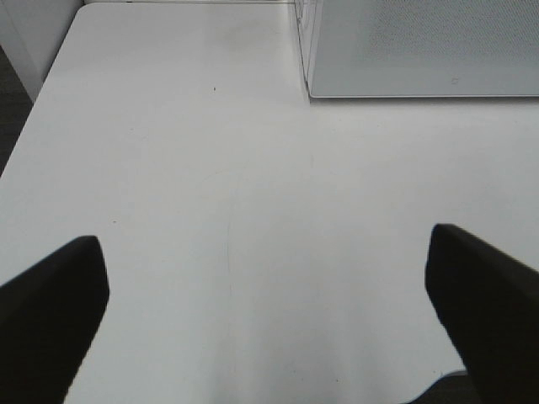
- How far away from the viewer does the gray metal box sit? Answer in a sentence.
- The estimated depth of the gray metal box from the camera is 18.8 in.
